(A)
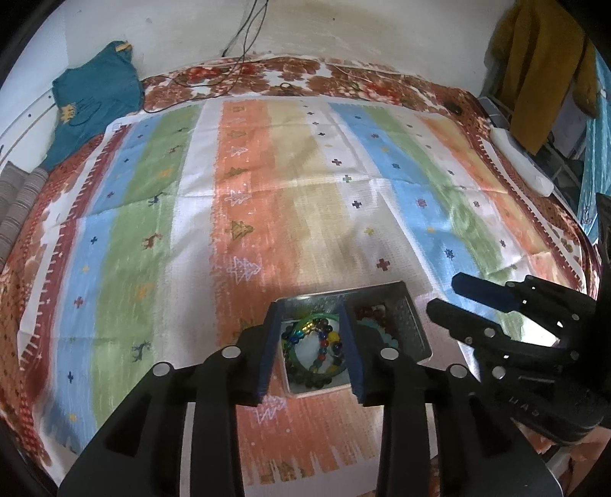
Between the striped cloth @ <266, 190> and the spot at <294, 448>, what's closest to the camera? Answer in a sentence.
Of the striped cloth @ <266, 190> and the spot at <294, 448>, the shallower in depth is the spot at <294, 448>.

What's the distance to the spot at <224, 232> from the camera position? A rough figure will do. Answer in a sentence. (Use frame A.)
The range from the camera to the spot at <224, 232> is 315mm.

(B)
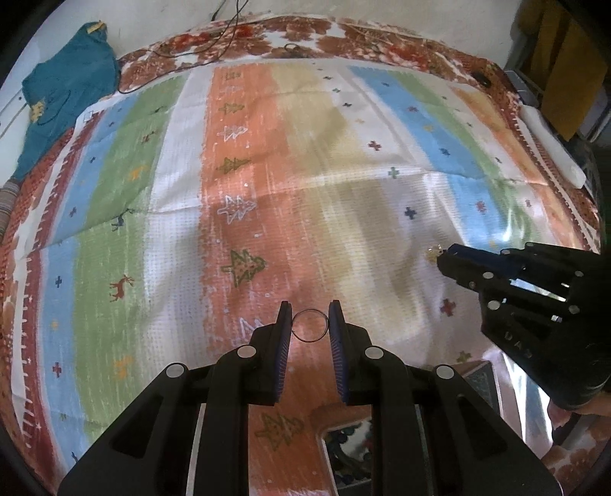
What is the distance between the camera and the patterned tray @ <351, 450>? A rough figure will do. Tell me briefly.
The patterned tray @ <351, 450> sits 144mm from the camera.

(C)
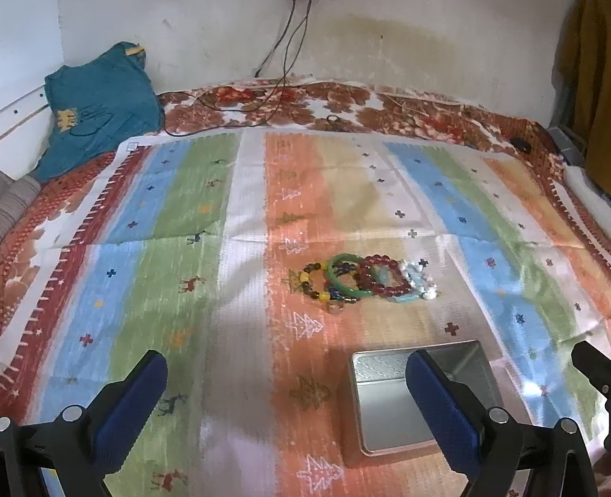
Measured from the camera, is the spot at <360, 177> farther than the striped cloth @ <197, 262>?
yes

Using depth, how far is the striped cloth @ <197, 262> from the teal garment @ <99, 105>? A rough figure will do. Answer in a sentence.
The distance separating the striped cloth @ <197, 262> and the teal garment @ <99, 105> is roughly 726mm.

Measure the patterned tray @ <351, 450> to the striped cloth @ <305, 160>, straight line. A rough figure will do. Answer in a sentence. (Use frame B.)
In the real scene, the patterned tray @ <351, 450> and the striped cloth @ <305, 160> are separated by 309mm, point to point.

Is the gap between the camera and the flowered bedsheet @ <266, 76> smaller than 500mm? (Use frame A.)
no

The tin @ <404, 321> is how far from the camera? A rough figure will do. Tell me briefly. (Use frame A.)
The depth of the tin @ <404, 321> is 232mm.

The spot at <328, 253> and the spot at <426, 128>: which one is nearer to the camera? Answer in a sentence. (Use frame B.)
Looking at the spot at <328, 253> and the spot at <426, 128>, the camera sits closer to the spot at <328, 253>.

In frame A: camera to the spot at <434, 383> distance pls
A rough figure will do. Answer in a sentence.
In camera coordinates, the spot at <434, 383> has a depth of 61mm.

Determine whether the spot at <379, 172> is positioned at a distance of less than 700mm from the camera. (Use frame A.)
yes

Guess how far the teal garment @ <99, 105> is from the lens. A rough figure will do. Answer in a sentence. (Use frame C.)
In camera coordinates, the teal garment @ <99, 105> has a depth of 661mm.

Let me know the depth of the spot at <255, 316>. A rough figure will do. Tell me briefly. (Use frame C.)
The spot at <255, 316> lies at roughly 326mm from the camera.

